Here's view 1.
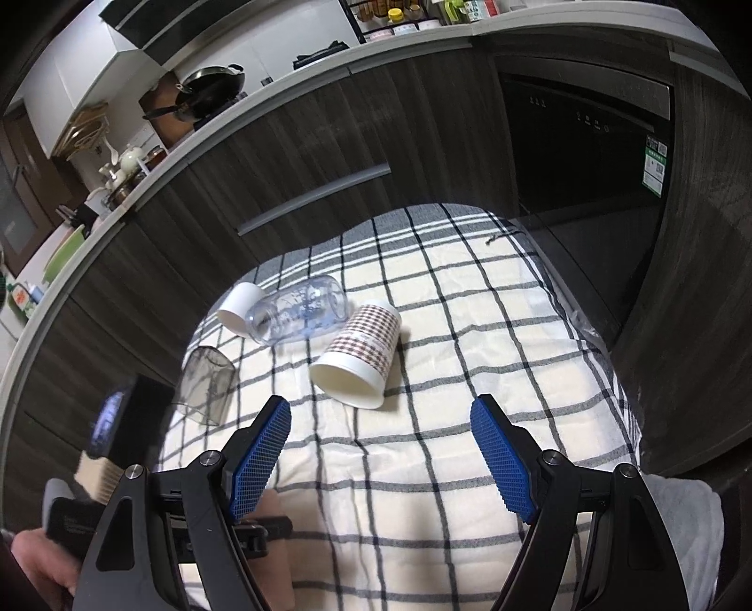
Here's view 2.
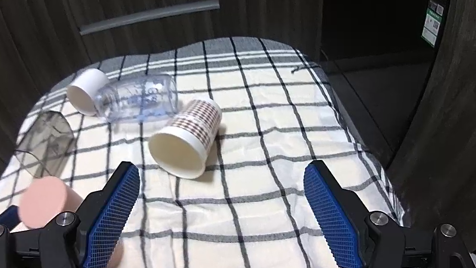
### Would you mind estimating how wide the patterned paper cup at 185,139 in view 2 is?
2.4 inches.

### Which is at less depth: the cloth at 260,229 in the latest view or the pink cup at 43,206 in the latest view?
The pink cup.

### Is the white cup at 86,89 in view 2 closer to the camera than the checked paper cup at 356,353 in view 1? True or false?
False.

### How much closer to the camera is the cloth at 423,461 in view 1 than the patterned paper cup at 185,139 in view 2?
2.1 inches.

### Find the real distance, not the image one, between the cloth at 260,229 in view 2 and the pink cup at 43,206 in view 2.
8.3 inches.

